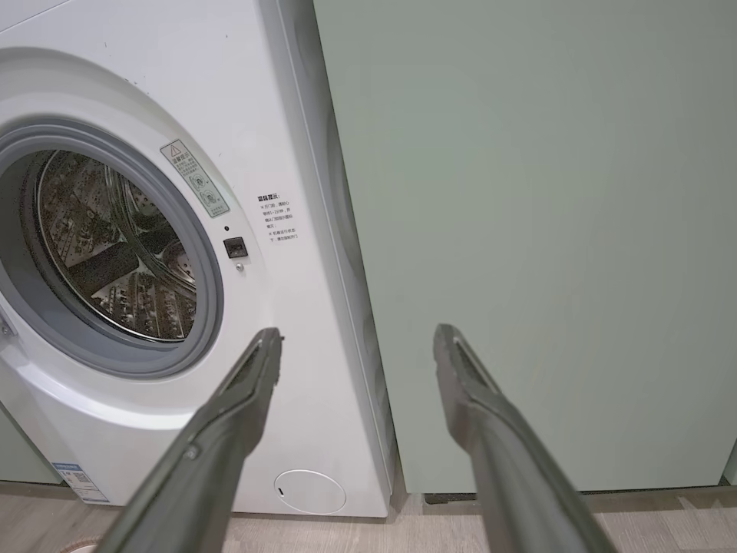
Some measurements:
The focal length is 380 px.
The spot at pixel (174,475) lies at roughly 2.4in from the camera.
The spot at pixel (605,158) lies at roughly 12.7in from the camera.
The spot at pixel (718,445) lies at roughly 17.9in from the camera.
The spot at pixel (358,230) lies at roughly 14.5in from the camera.
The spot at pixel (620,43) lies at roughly 11.3in from the camera.
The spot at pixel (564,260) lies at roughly 14.4in from the camera.
